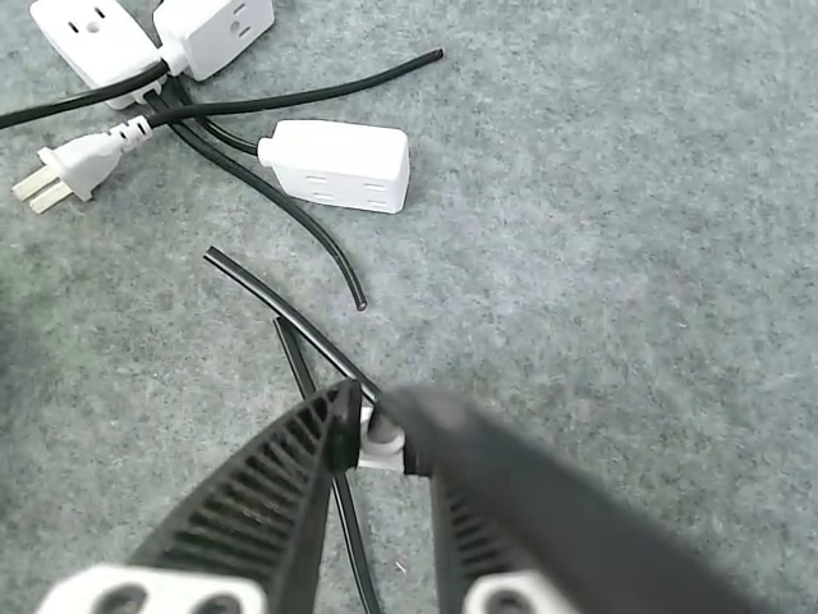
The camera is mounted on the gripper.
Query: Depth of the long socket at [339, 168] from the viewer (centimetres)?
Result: 21.3 cm
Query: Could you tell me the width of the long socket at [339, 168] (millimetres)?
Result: 33 mm
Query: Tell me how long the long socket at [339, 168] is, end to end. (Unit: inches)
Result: 2.3 in
